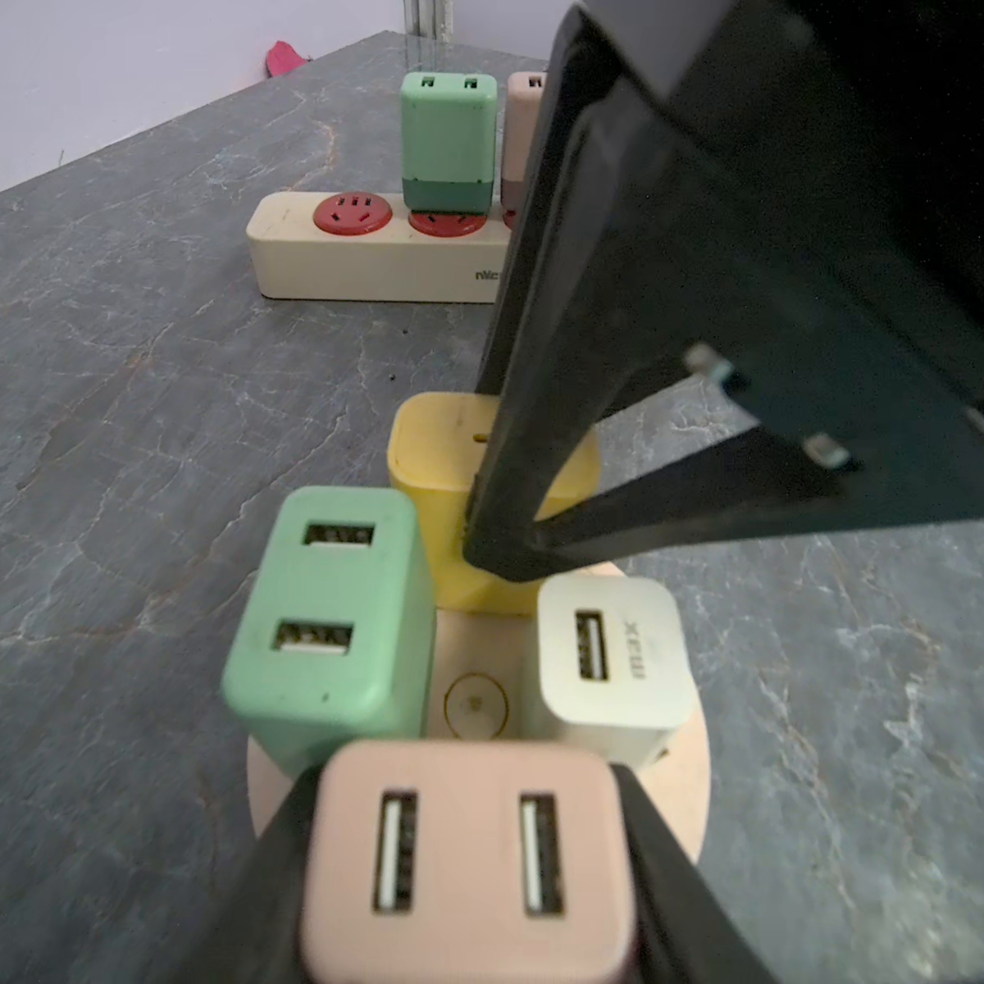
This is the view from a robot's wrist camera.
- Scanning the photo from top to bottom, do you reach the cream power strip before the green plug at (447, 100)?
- no
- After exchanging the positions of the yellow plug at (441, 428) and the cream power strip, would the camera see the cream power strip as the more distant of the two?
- no
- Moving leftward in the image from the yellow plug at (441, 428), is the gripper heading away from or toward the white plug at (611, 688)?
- away from
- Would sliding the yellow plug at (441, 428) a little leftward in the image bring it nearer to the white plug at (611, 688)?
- no
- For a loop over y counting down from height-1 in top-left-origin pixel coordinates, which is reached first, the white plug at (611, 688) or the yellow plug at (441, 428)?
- the white plug
